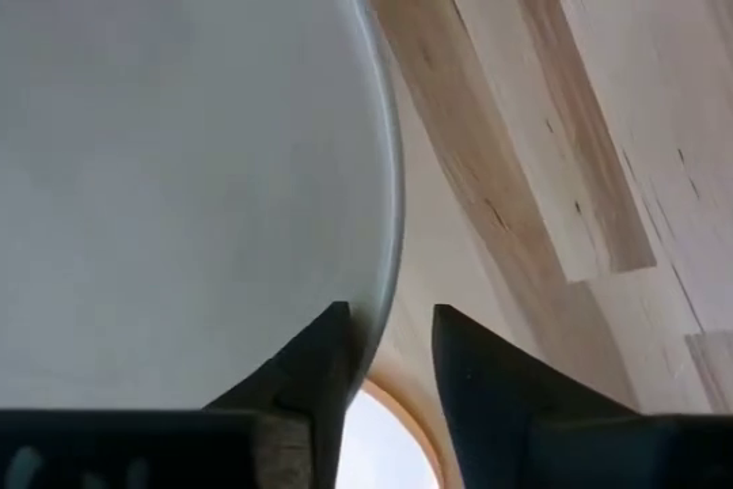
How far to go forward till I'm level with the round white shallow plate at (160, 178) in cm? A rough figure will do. 4 cm
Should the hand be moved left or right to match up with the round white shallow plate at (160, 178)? Left
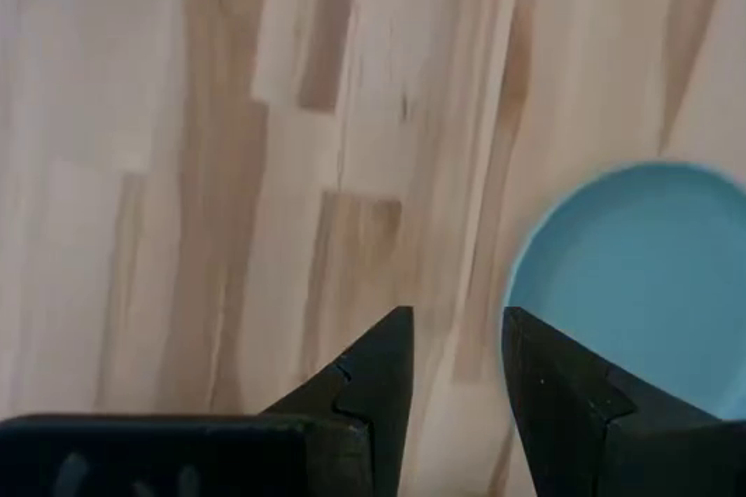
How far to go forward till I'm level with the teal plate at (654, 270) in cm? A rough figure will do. 16 cm
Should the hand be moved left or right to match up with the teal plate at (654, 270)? Right
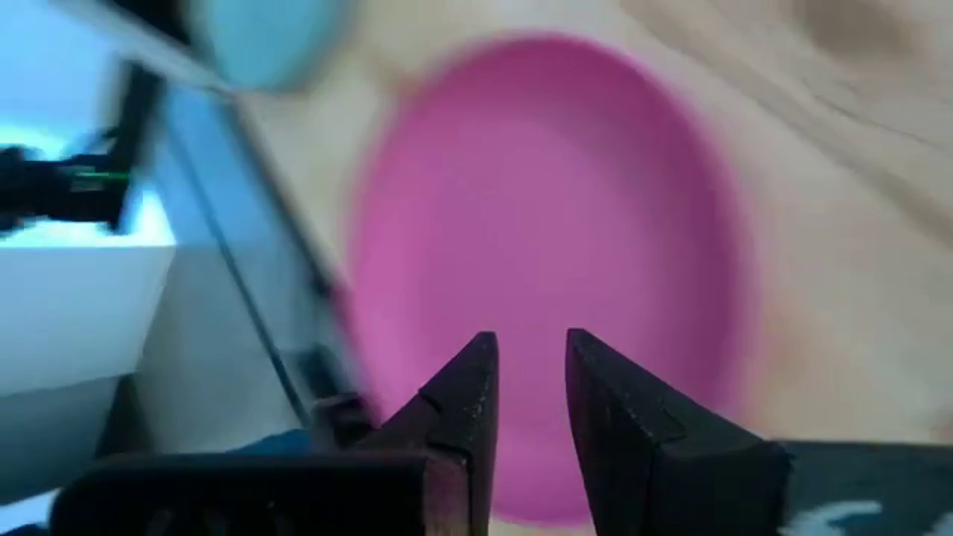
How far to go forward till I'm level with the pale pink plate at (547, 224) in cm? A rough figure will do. 11 cm
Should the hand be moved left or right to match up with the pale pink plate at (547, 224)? Right
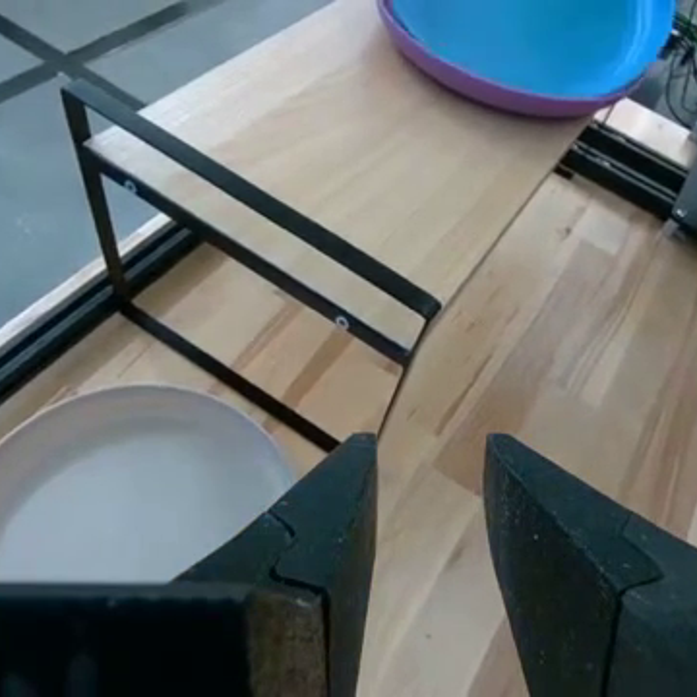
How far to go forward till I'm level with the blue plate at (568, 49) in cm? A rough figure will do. 36 cm
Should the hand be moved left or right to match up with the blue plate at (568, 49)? Right
